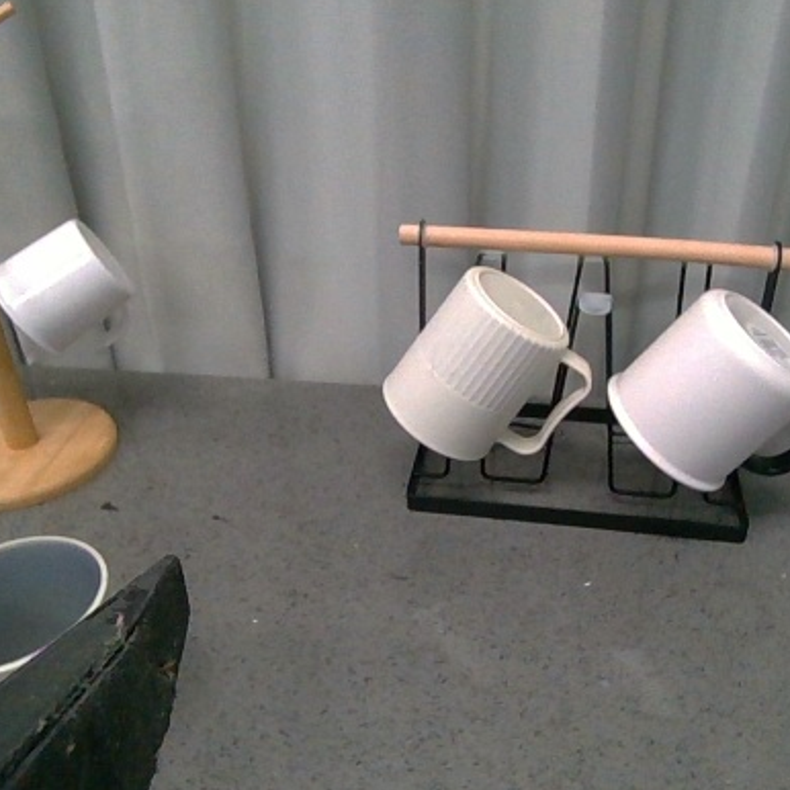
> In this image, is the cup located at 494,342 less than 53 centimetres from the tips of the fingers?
yes
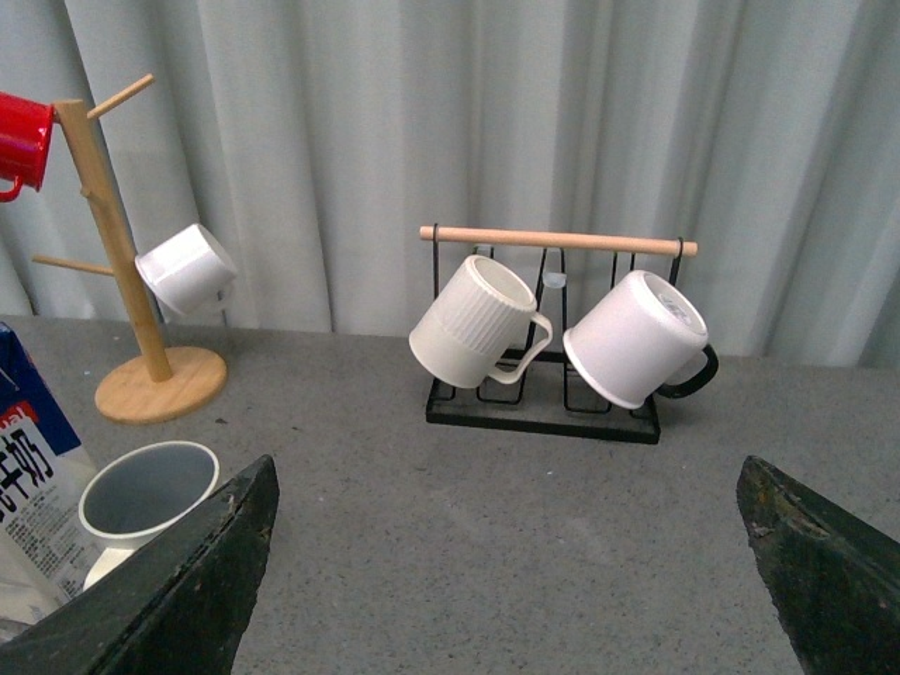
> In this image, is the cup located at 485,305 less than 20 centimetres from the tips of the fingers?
no
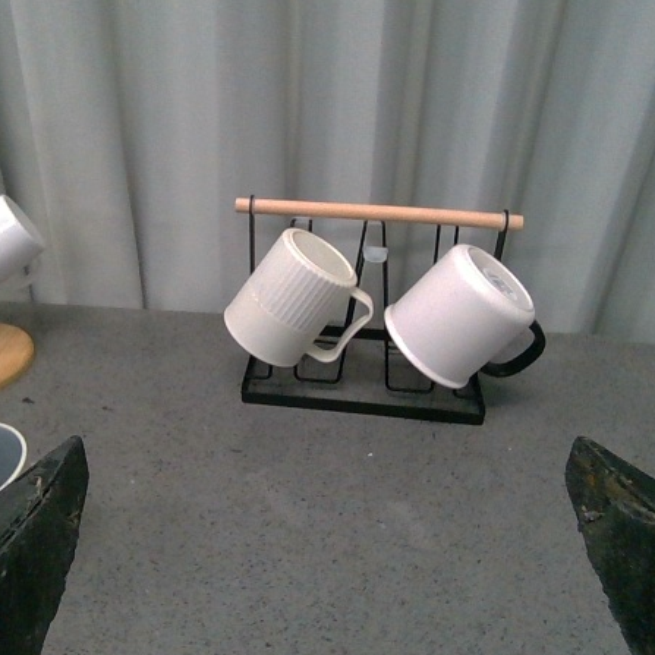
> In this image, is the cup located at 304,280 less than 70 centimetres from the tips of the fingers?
yes
